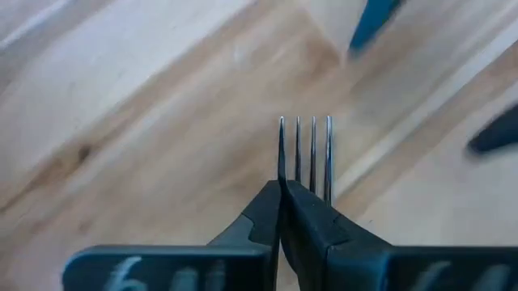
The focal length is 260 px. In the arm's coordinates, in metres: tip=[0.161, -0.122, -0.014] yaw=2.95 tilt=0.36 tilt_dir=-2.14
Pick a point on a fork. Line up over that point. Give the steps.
Fork: pixel (313, 162)
Going straight down, the gripper lands at: (285, 193)
Gap right in the image: about 0.012 m
Gap up in the image: about 0.012 m
Image right, in the arm's axes = (cos(yaw), sin(yaw)) = (cos(2.95), sin(2.95)) = (-0.982, 0.190)
Image up, in the arm's axes = (-sin(yaw), cos(yaw)) = (-0.190, -0.982)
Move = gap right * image right + gap up * image up = 0.012 * (-0.982, 0.190) + 0.012 * (-0.190, -0.982) = (-0.014, -0.010) m
Target = tip + move = (0.161, -0.122) + (-0.014, -0.010) = (0.147, -0.132) m
Length of the move = sqrt((-0.014)^2 + (-0.010)^2) = 0.017 m
Lined up before the move (within 0.02 m)? 0.017 < 0.02, so yes
